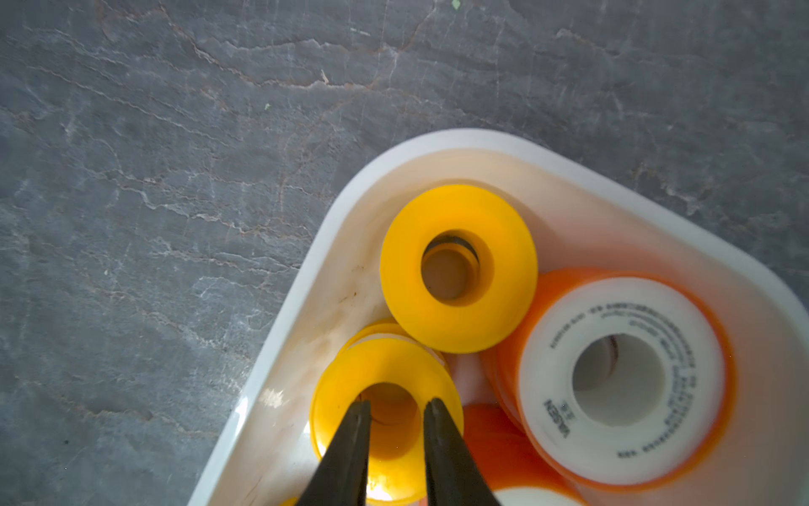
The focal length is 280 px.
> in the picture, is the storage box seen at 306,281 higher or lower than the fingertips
In the picture, the storage box seen at 306,281 appears higher than the fingertips.
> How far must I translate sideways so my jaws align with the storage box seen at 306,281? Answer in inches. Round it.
I'd say 1 in left.
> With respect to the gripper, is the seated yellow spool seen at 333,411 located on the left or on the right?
Looks like left.
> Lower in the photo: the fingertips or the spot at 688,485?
The spot at 688,485 is lower in the photo.
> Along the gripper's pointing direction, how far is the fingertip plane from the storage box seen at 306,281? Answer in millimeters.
Something like 12 mm.
